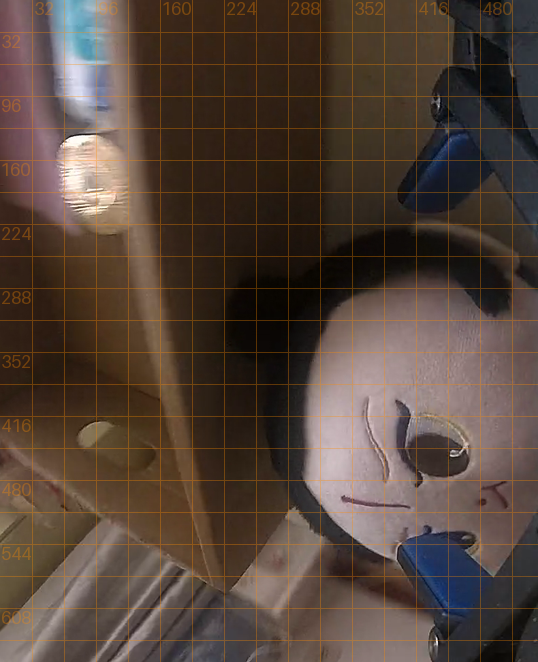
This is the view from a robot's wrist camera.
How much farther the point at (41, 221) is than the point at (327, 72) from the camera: 0.183 meters.
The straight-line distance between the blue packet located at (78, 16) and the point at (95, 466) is 0.305 meters.
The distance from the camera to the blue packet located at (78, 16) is 0.192 meters.
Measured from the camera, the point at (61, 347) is 0.466 meters away.
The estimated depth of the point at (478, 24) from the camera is 0.074 meters.
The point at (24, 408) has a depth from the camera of 0.414 meters.
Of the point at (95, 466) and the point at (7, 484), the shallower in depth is the point at (95, 466).
